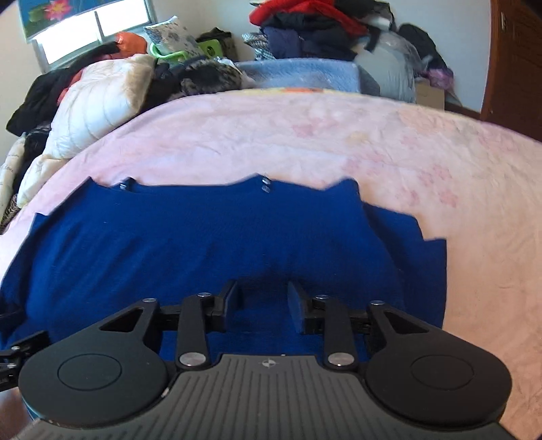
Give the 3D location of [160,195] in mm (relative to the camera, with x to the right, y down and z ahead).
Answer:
(-114, -34, 248)

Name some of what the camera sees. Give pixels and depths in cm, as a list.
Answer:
- light blue blanket (301, 74): 56.7 cm

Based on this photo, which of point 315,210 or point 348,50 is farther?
point 348,50

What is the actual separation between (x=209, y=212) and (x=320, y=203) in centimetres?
9.5

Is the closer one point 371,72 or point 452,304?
point 452,304

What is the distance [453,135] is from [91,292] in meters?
0.457

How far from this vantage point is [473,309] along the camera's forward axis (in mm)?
127

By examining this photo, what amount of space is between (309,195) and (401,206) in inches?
3.25

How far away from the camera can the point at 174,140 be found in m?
0.349

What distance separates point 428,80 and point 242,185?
66.86 inches

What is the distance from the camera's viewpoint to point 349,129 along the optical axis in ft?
0.972

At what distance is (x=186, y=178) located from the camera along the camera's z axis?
27.0 centimetres

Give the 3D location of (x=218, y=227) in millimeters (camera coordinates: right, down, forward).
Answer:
(-41, 0, 202)

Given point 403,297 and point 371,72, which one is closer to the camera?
point 403,297

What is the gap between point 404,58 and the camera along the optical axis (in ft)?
3.619

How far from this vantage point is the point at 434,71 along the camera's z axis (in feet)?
3.710

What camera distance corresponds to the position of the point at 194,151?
30.8cm

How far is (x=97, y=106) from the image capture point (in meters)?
0.415
